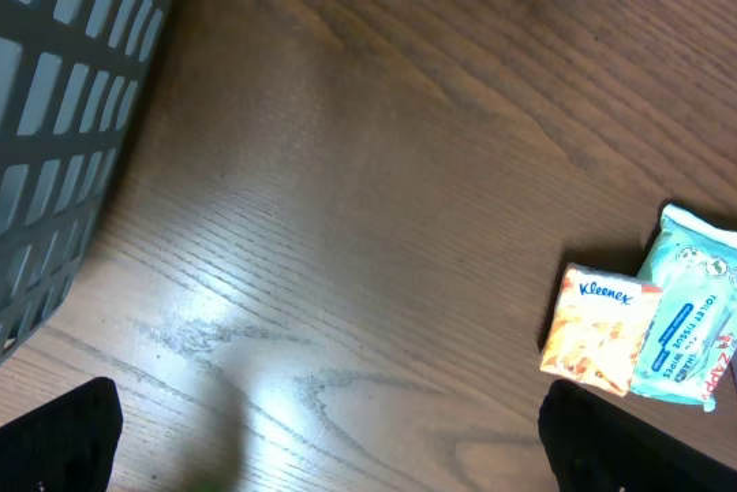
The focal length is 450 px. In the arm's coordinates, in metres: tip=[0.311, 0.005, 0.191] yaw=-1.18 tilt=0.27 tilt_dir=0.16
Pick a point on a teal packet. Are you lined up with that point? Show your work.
Teal packet: pixel (702, 264)
Going straight down, the gripper lands at: (307, 236)
Error right in the picture ~ 0.249 m
Error up in the picture ~ -0.011 m
Picture right, in the arm's axes = (cos(yaw), sin(yaw)) = (cos(-1.18), sin(-1.18)) = (0.381, -0.925)
Picture up, in the arm's axes = (-sin(yaw), cos(yaw)) = (0.925, 0.381)
Move = error right * picture right + error up * picture up = 0.249 * (0.381, -0.925) + (-0.011) * (0.925, 0.381) = (0.085, -0.235) m
New position = tip + move = (0.311, 0.005) + (0.085, -0.235) = (0.396, -0.230) m
Length of the move = sqrt(0.085**2 + (-0.235)**2) = 0.250 m
Lined up (within 0.02 m)? 0.250 >= 0.02, so no
